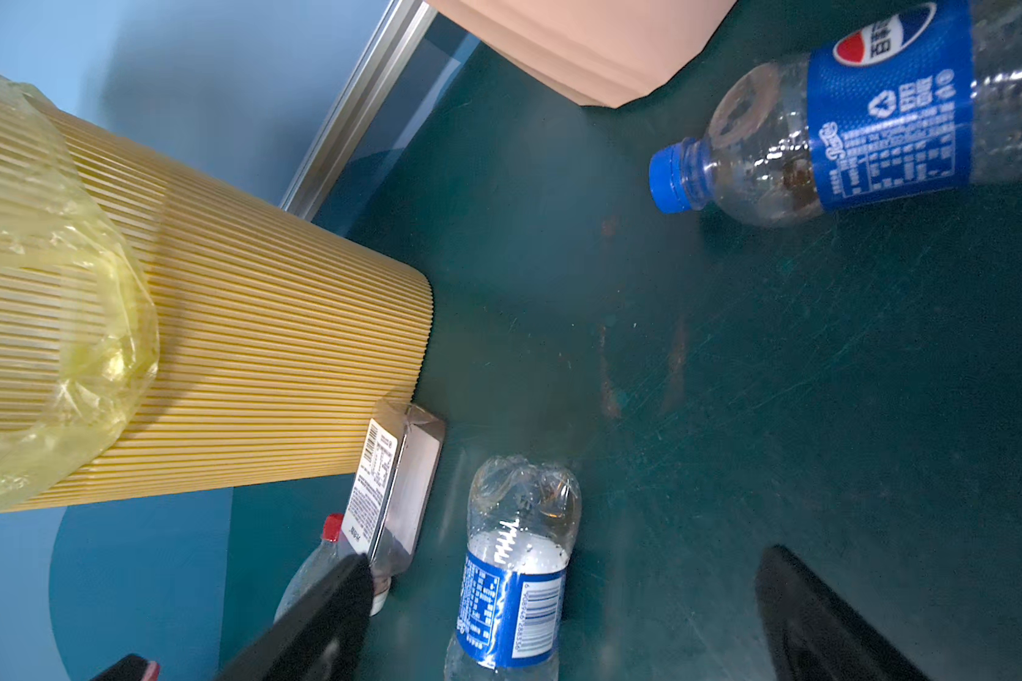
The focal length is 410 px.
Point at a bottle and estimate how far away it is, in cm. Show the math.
Position in the image: (524, 498)
Opposite edges: (462, 590), (561, 604)
Apparent size = √((561 - 462)² + (604 - 590)²) = 100 px
Actual size ≈ 5.2 cm
Depth = focal length × actual size / apparent size = 410 × 5.2 / 100 = 21.3 cm
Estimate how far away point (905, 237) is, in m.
0.166
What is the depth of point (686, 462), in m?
0.209
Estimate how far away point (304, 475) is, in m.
0.354
